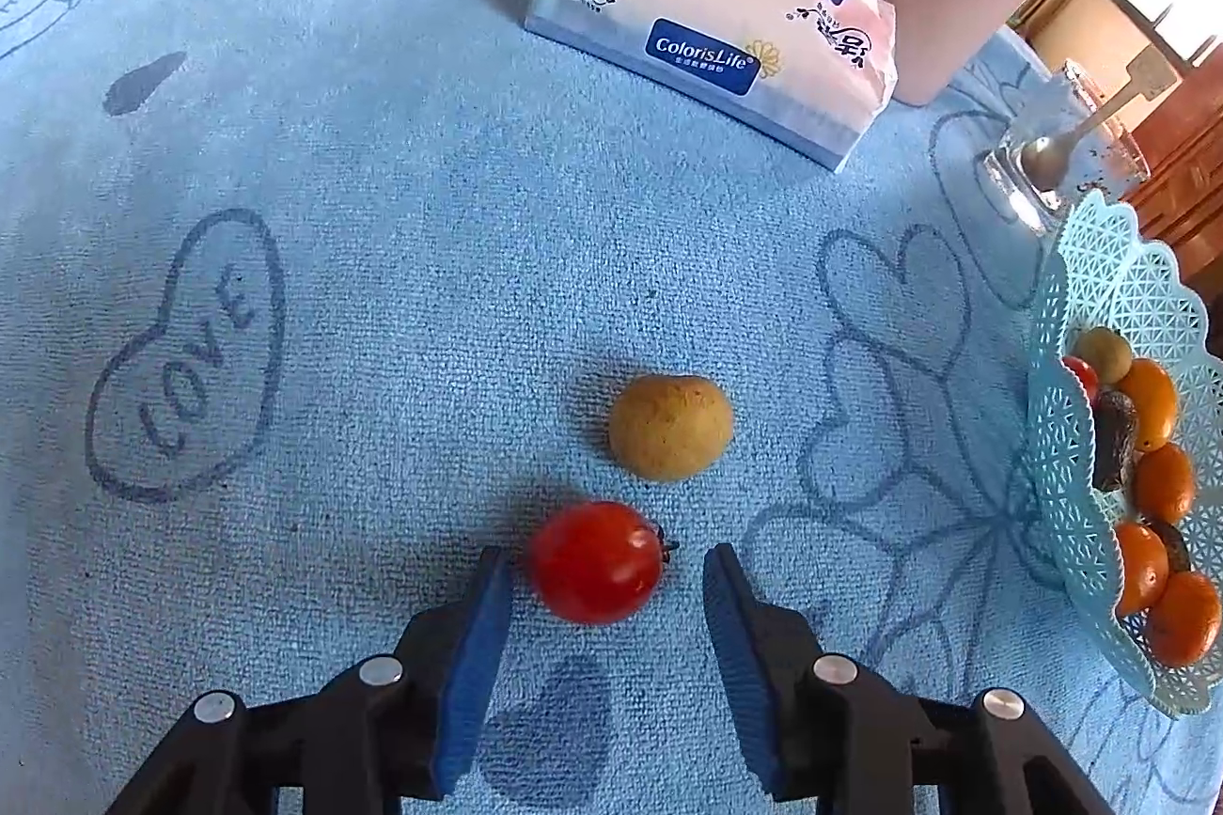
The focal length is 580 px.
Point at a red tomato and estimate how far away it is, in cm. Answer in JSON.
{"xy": [594, 562], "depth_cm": 11.1}
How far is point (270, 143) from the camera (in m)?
0.138
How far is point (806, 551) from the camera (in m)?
0.141
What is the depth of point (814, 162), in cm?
18.4
